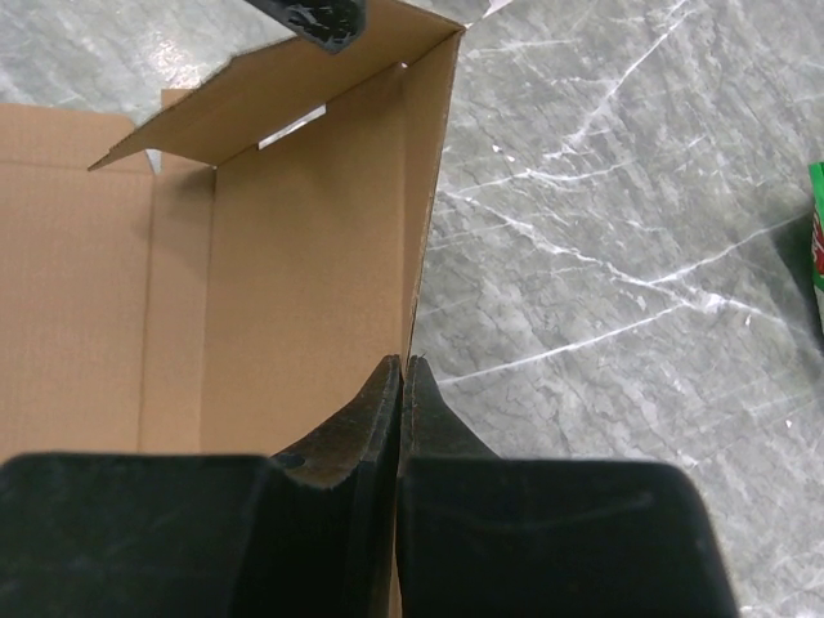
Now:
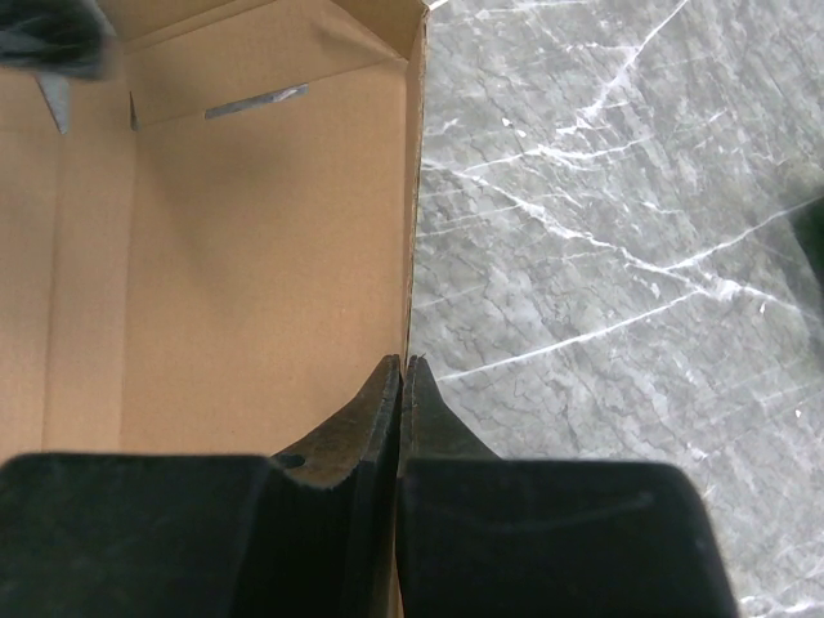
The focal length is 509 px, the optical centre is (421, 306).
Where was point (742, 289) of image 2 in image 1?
[726, 302]
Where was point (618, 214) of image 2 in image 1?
[603, 231]
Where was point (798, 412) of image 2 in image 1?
[789, 422]
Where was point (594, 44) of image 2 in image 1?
[577, 78]
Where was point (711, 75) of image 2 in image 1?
[689, 104]
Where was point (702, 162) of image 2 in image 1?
[683, 184]
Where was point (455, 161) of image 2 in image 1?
[449, 184]
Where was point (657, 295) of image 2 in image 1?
[643, 307]
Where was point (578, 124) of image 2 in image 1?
[563, 149]
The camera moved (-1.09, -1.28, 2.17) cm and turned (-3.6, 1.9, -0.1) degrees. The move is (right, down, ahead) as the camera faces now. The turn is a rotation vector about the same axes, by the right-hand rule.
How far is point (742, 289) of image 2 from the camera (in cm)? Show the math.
Match in image 1: (726, 302)
Lens distortion: small
With the camera's turn undone = (726, 302) rotated by (3.6, -1.9, 0.1) degrees = (704, 271)
Shift in x = 704 − 742 = -38 px
Pixels from centre = 704 − 421 = 283 px
Depth = (focal length × move right − pixels from centre × move ahead) / shift = (509 × (-1.09) − 283 × 2.17) / (-38) = (-554.81 − 614.11) / (-38) = -1168.92 / (-38) = 30.8 cm
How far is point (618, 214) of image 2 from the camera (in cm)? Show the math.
Match in image 1: (603, 231)
Lens distortion: small
With the camera's turn undone = (603, 231) rotated by (3.6, -1.9, 0.1) degrees = (586, 199)
Shift in x = 586 − 618 = -32 px
Pixels from centre = 586 − 421 = 165 px
Depth = (focal length × move right − pixels from centre × move ahead) / shift = (509 × (-1.09) − 165 × 2.17) / (-32) = (-554.81 − 358.05) / (-32) = -912.86 / (-32) = 28.5 cm
